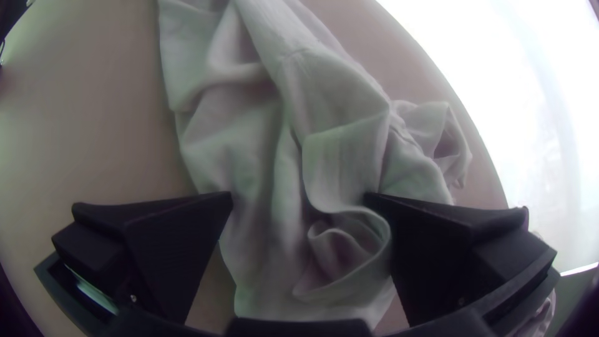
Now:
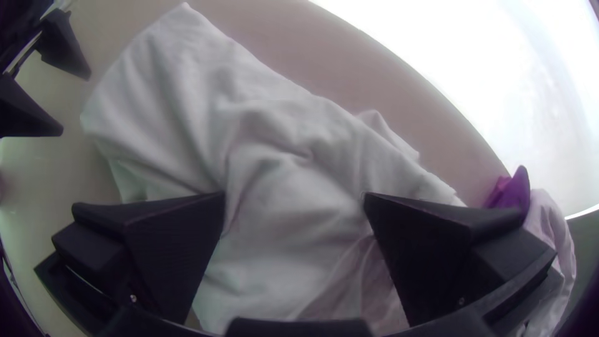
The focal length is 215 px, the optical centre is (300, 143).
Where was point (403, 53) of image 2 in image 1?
[453, 84]
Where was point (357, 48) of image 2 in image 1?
[423, 67]
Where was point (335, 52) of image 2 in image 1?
[408, 62]
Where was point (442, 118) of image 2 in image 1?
[474, 146]
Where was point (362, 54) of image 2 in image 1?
[426, 73]
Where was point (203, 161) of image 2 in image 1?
[348, 94]
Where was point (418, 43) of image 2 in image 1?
[463, 80]
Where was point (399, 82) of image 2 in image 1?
[449, 105]
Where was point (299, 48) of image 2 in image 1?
[382, 48]
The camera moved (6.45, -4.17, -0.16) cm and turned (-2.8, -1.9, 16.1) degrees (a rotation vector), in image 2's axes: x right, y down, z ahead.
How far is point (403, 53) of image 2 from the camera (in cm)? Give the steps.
Match in image 1: (453, 84)
Lens distortion: too large to triangulate
Depth ≈ 23.4 cm
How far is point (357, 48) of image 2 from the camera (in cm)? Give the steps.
Match in image 1: (423, 67)
Lens distortion: too large to triangulate
Depth ≈ 21.7 cm
